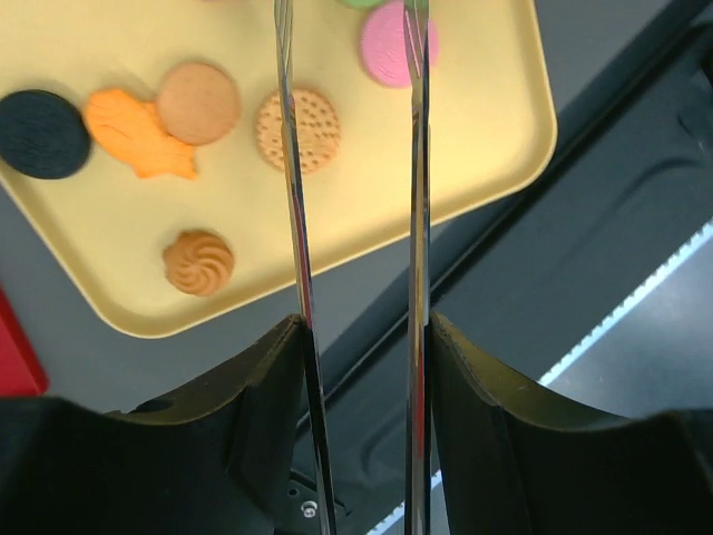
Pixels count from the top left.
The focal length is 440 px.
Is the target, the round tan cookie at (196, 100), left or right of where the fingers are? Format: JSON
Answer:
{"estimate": "left"}
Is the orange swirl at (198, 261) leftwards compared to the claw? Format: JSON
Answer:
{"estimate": true}
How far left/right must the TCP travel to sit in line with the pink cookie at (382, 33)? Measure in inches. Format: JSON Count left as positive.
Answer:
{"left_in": -0.3}
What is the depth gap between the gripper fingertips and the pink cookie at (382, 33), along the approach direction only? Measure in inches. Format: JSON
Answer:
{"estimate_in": 6.8}
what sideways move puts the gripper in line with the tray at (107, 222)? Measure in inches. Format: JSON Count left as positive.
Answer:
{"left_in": 6.1}
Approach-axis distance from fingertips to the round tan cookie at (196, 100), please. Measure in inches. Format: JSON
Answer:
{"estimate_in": 5.4}
